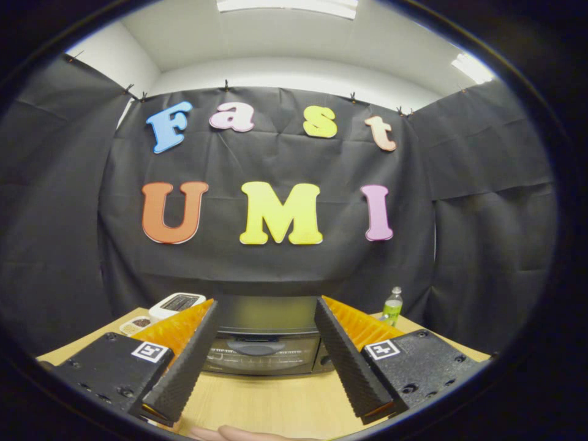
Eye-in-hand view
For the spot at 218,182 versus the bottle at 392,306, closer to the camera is the bottle at 392,306.
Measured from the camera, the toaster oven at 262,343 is 29.2 centimeters away.
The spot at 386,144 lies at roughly 98.5 centimeters from the camera.
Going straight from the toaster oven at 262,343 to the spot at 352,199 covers 76.5 centimeters.
